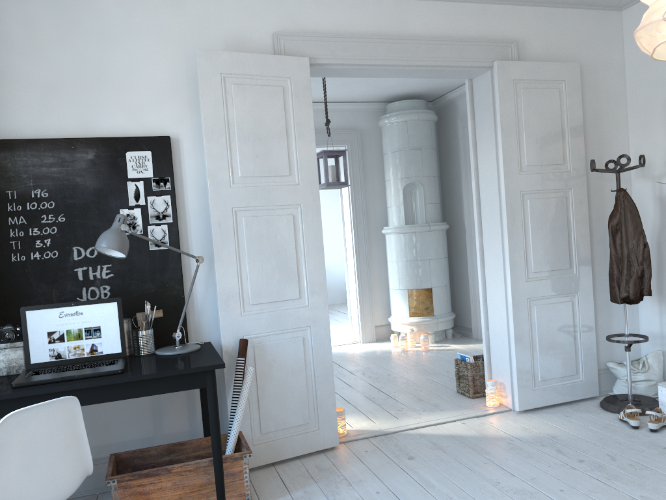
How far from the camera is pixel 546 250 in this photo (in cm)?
392

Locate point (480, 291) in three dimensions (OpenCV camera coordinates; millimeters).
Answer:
(1074, 223, 4187)

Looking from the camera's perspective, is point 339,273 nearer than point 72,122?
No

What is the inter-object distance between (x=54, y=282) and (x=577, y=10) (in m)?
3.84

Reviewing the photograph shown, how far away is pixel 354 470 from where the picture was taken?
3.16 meters

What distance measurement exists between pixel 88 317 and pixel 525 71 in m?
3.09

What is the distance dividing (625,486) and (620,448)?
0.49m

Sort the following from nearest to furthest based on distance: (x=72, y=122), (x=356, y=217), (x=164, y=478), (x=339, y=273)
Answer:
1. (x=164, y=478)
2. (x=72, y=122)
3. (x=356, y=217)
4. (x=339, y=273)

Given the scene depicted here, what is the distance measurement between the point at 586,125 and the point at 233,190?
259cm

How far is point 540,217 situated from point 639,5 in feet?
5.47

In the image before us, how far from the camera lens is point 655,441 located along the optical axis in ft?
10.6

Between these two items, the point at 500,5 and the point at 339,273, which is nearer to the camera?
the point at 500,5

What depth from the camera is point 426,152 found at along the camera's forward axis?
254 inches

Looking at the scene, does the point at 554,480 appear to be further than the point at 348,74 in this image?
No

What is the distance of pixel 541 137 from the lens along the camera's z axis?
3891 mm

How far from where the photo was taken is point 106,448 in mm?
3166

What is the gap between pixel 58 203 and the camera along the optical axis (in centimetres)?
302

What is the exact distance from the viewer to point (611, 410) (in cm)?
377

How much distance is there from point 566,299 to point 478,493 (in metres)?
1.74

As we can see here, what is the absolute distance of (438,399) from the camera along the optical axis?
4.35m

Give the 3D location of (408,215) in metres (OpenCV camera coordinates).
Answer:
(0.86, -0.51, 6.53)

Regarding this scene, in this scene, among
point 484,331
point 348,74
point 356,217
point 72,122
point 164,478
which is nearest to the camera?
point 164,478

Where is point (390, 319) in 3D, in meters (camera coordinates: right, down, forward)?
(0.66, 0.69, 6.66)
